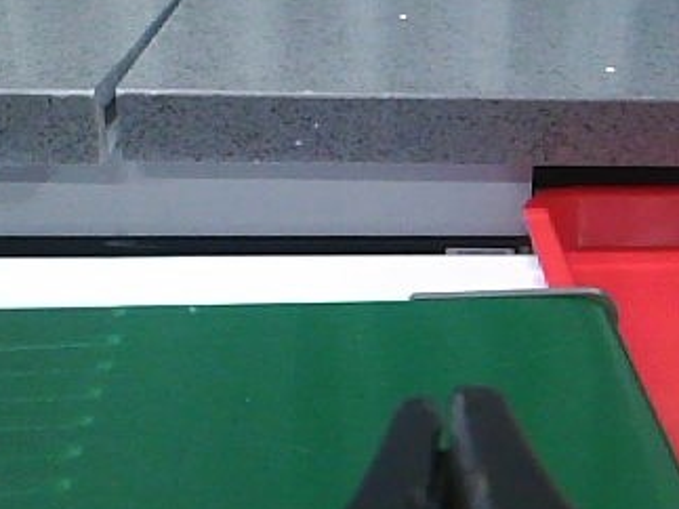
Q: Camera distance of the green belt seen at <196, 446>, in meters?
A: I'd estimate 0.316 m.
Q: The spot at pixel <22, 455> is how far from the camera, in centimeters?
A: The spot at pixel <22, 455> sits about 31.5 cm away.
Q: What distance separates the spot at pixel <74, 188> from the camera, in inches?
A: That's 22.1 in.
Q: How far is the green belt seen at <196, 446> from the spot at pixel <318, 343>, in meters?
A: Around 0.064 m, point to point.
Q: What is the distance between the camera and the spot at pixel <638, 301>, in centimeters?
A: 51.7 cm, roughly.
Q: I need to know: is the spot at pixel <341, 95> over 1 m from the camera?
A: Nope
